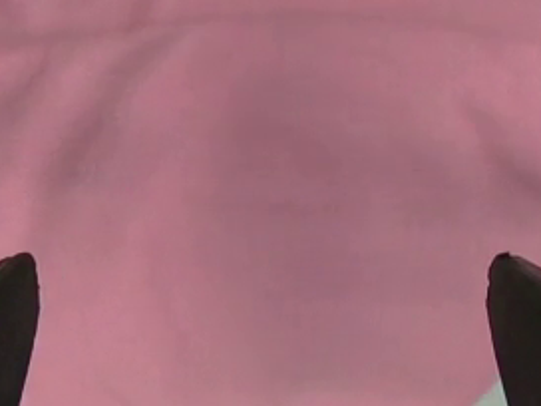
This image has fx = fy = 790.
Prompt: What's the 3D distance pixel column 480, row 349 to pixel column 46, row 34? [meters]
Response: Approximately 0.156 meters.

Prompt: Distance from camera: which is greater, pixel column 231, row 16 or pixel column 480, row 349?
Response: Pixel column 480, row 349 sits farther back.

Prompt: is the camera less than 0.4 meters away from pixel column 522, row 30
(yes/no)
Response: yes

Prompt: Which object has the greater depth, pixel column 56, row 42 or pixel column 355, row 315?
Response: It would be pixel column 355, row 315.

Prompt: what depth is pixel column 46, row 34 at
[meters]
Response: Its depth is about 0.203 meters.

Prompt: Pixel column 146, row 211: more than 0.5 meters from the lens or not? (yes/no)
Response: no

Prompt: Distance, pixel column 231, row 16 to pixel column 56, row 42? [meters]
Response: Around 0.047 meters, point to point.

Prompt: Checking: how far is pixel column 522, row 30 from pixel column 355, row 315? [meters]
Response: 0.094 meters

